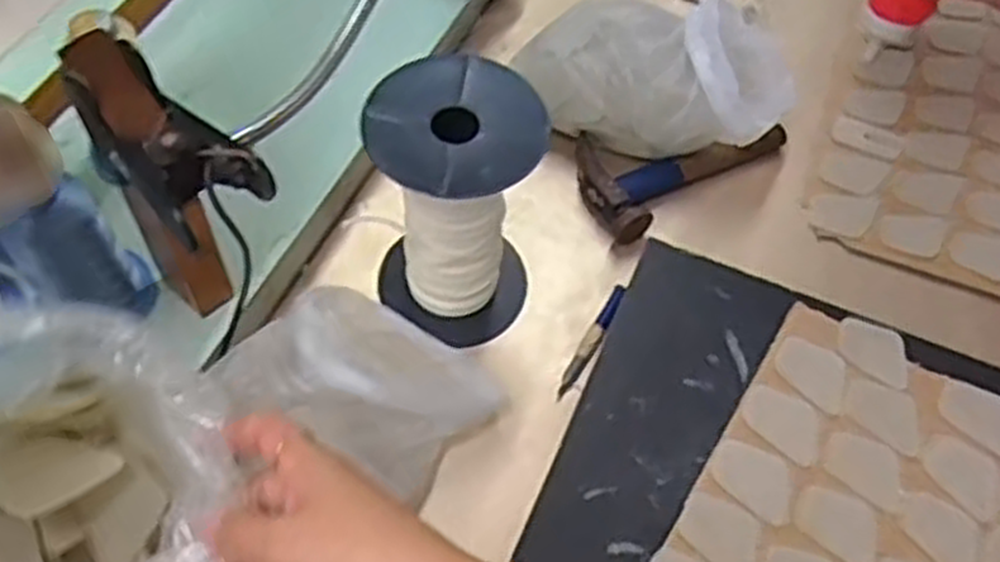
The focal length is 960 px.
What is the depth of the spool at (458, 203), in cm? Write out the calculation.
Opposite edges: (460, 54), (460, 348)
Physical size across the line of sight ~ 17.7 cm
Size in pixels = 348 - 54 = 294 px
Depth = focal length * physical size / size in pixels = 960 * 17.7 / 294 = 57.8 cm
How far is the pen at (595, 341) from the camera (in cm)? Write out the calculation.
Opposite edges: (624, 287), (557, 397)
Physical size across the line of sight ~ 8.4 cm
Size in pixels = sqrt((624 - 557)**2 + (397 - 287)**2) = 129 px
Depth = focal length * physical size / size in pixels = 960 * 8.4 / 129 = 62.5 cm
